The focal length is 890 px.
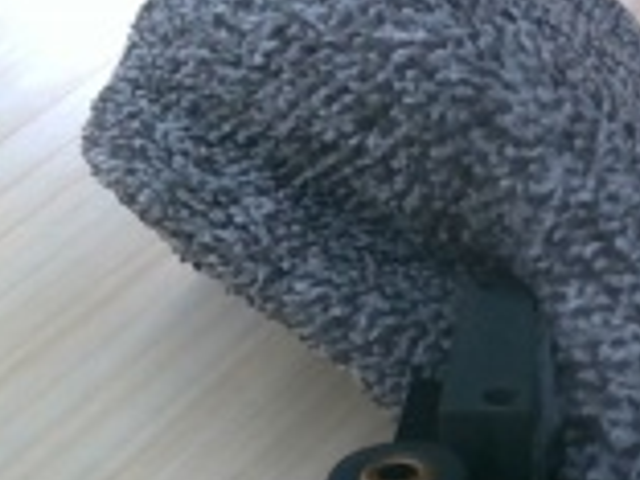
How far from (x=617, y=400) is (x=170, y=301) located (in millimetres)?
107

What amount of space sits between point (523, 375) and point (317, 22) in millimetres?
46

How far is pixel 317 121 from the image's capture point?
102 millimetres

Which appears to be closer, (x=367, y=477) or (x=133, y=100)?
(x=367, y=477)

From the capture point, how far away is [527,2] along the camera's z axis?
0.107 m

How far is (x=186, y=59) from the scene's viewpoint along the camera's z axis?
111 millimetres

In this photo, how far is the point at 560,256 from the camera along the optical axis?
9.0 centimetres

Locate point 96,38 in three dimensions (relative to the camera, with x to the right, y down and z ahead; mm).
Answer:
(-48, -45, 221)

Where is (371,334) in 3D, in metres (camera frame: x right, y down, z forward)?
(0.007, 0.012, 0.110)

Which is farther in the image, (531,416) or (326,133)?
(326,133)

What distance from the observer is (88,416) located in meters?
0.162

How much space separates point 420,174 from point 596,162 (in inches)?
0.76

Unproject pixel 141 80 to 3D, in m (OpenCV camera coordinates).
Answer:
(-0.021, -0.020, 0.120)

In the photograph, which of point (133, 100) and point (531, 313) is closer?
point (531, 313)

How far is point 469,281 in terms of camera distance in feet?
0.337

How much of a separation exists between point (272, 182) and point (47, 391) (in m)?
0.074

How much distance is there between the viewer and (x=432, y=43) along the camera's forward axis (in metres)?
0.097

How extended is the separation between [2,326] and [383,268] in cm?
9.2

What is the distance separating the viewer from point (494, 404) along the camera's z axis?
0.076m

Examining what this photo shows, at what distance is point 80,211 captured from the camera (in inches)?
7.49

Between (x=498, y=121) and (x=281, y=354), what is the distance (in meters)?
0.079
